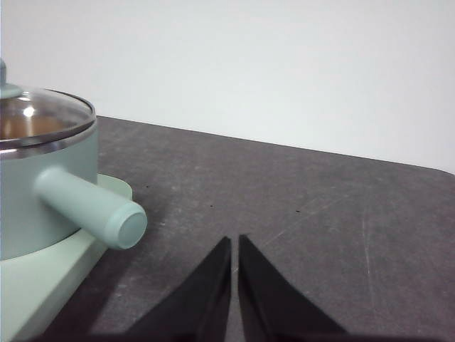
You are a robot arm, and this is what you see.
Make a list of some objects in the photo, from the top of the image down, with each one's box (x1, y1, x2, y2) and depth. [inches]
1. glass lid: [0, 61, 95, 150], 11.8 in
2. light green pot: [0, 68, 146, 260], 9.0 in
3. light green electric base: [0, 175, 132, 342], 8.6 in

